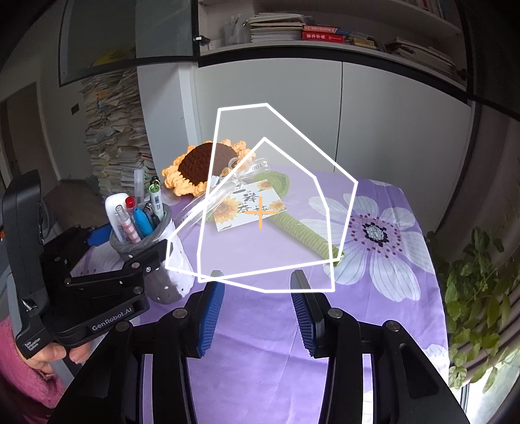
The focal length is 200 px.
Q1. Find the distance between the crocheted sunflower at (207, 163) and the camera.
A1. 36.9 centimeters

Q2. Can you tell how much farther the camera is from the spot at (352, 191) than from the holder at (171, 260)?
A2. 20.9 centimeters

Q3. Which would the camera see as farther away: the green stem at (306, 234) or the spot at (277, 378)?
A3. the green stem at (306, 234)

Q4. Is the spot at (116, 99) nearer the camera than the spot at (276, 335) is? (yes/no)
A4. no

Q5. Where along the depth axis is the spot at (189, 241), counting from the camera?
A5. 29.4 centimeters

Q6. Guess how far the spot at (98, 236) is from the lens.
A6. 16.0 centimeters

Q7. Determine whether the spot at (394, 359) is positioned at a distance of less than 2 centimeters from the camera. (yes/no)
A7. no

